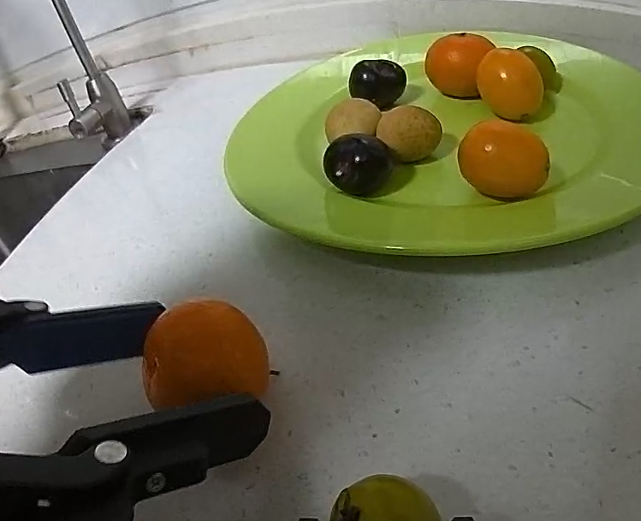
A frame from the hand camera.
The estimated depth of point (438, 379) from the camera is 15.2 centimeters.
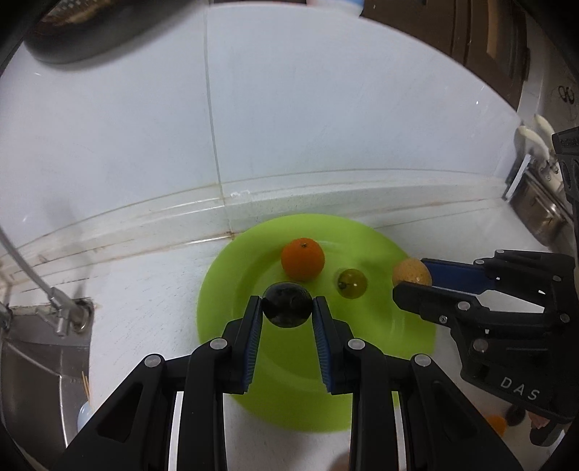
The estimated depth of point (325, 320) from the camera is 9.5 centimeters.
